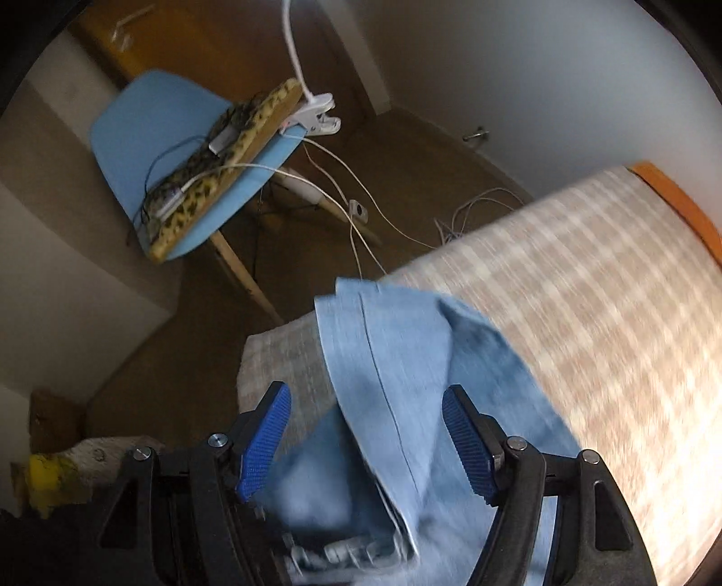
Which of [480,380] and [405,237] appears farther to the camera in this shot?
[405,237]

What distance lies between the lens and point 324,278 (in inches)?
33.84

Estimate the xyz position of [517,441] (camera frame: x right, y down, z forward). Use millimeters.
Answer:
(47, 40, 68)

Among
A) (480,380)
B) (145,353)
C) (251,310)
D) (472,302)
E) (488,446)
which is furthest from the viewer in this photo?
(145,353)

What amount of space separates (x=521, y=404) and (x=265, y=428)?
162mm

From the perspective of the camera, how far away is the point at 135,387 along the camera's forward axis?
110.0 centimetres

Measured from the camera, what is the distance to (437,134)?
0.909m

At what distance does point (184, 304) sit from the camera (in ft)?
3.869

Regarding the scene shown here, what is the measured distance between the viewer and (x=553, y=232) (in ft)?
0.696

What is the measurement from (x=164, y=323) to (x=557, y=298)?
157.0 cm

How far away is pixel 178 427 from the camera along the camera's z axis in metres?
0.864

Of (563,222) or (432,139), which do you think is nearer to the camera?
(563,222)

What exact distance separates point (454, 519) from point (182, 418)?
1103mm

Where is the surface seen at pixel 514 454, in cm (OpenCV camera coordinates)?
(4.3, 4.1, 6.4)

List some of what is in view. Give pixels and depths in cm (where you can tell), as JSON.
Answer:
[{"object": "light blue chair", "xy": [136, 131]}, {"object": "yellow patterned cushion", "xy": [226, 158]}, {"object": "white clip lamp", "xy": [316, 113], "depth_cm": 41.3}]

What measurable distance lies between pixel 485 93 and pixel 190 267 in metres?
1.531

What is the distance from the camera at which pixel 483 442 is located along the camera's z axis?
7.2cm

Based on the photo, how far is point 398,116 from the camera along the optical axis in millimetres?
1096
